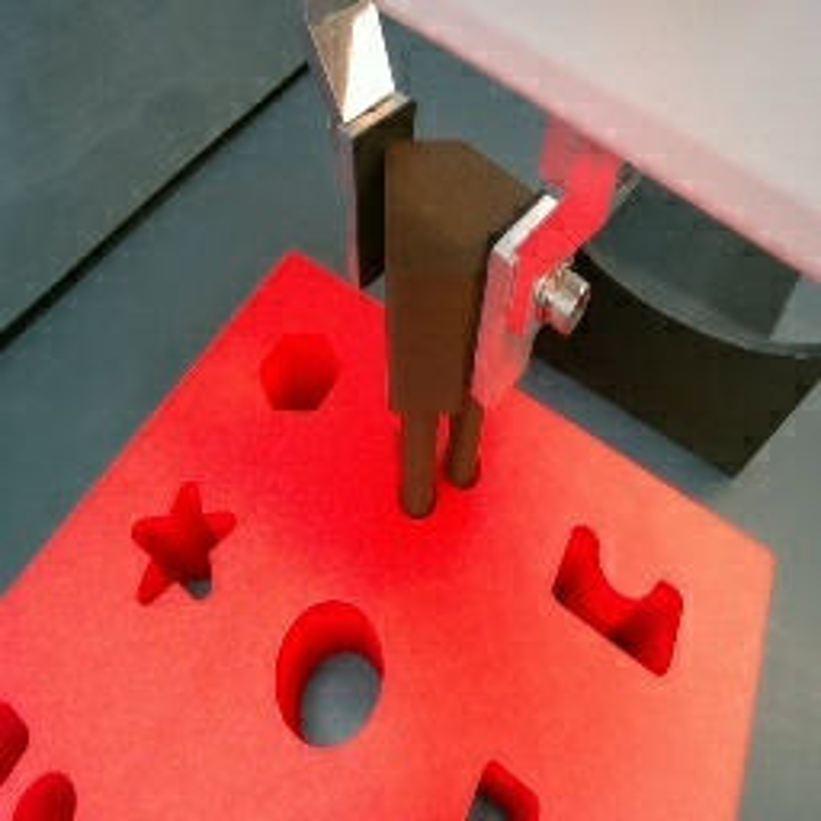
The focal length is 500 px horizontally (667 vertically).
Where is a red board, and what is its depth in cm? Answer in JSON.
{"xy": [517, 665], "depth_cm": 16.4}
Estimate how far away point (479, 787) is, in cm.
18.0
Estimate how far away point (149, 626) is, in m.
0.169
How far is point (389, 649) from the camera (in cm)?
16.6
